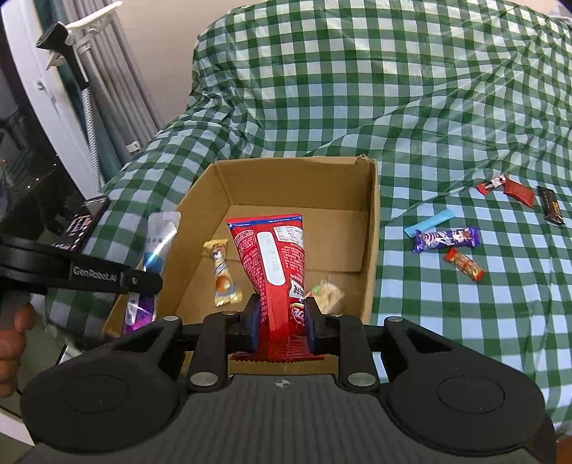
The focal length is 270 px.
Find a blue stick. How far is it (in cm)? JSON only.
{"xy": [429, 223], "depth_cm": 40.6}
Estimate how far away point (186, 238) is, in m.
0.391
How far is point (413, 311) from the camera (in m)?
0.315
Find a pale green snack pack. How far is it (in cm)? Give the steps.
Location: (327, 291)
Edges: (315, 285), (338, 308)
Apparent size = √((338 − 315)² + (308 − 285)²) = 33 px
True size ≈ 3.9 cm
Distance from the camera = focal length × true size ÷ apparent size = 270 × 3.9 ÷ 33 = 31.9 cm
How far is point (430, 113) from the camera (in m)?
0.436
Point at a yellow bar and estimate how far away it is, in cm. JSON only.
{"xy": [221, 275], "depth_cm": 36.8}
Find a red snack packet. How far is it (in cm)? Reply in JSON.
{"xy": [275, 261], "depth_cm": 14.5}
